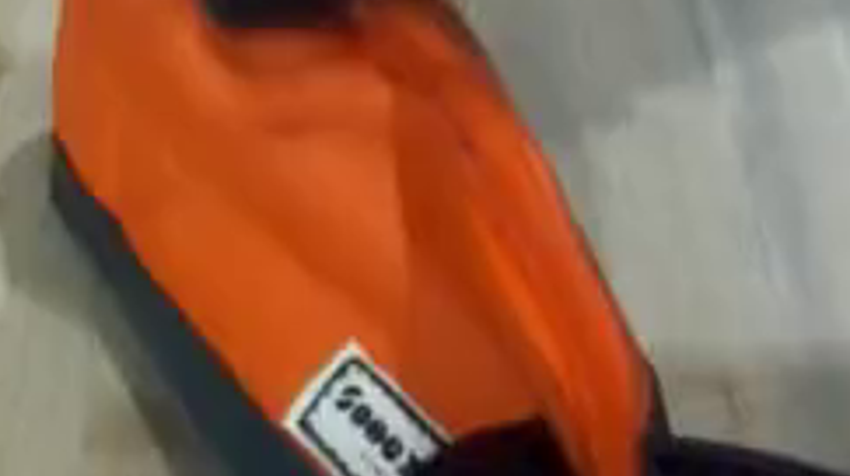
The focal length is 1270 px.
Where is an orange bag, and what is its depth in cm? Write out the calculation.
Pixel: (313, 169)
Edges: (193, 320), (501, 95)
Span in the image = √((501 − 193)² + (320 − 95)²) = 381 px
Physical span ≈ 6.7 cm
Distance = focal length × physical span ÷ span in the image = 1270 × 6.7 ÷ 381 = 22.3 cm
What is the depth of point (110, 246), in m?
0.322
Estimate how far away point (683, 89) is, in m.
0.431
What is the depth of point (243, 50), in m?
0.227
